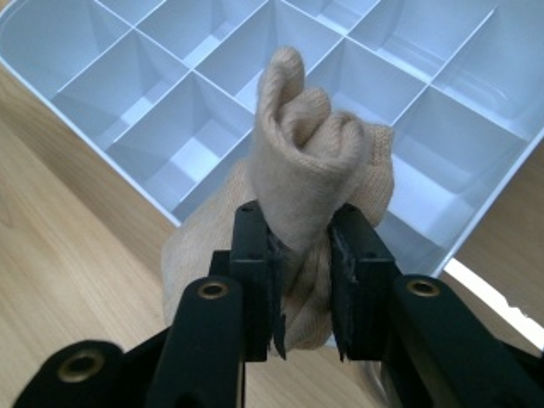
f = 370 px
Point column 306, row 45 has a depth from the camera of 267 millimetres.
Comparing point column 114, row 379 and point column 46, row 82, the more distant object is point column 46, row 82.
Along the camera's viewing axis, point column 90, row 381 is 50 millimetres out.
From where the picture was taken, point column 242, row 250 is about 75 millimetres away.
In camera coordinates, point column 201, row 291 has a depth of 67 millimetres.
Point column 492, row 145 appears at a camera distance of 219 millimetres.
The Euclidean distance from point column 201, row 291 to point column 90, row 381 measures 23 millimetres.
